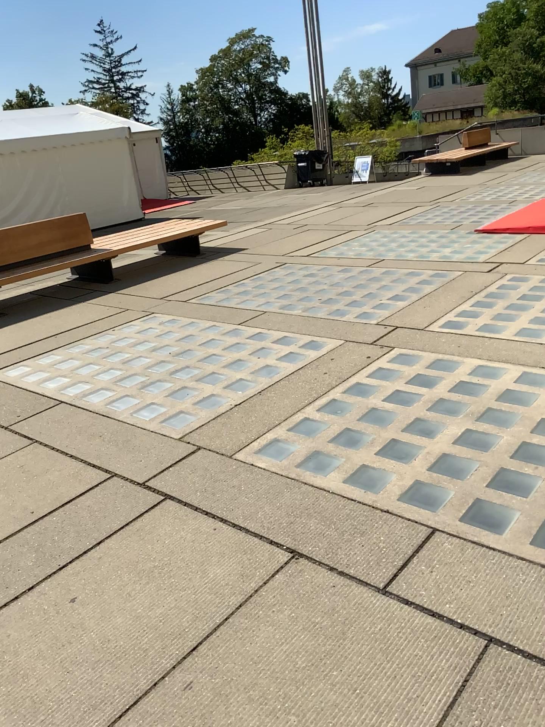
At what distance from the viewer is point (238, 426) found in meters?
3.35

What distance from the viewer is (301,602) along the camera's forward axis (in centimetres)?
205

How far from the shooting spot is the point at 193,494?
2756mm

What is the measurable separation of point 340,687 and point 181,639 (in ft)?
1.78

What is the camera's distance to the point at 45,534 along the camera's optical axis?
2586 millimetres

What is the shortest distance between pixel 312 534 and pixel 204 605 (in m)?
0.51

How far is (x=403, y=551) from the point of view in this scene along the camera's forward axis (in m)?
2.21

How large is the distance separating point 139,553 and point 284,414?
1.28m

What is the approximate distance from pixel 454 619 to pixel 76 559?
144 centimetres

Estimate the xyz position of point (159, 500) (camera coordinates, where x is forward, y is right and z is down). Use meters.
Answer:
(2.75, -0.51, 0.66)

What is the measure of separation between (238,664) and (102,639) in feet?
1.59

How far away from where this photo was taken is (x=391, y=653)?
5.91ft

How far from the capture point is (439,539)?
88.0 inches

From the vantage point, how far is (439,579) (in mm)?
2055

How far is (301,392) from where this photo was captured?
374cm

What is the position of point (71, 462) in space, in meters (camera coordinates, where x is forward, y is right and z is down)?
(3.16, -1.05, 0.56)

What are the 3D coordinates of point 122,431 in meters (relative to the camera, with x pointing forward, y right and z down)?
(3.43, -0.85, 0.43)
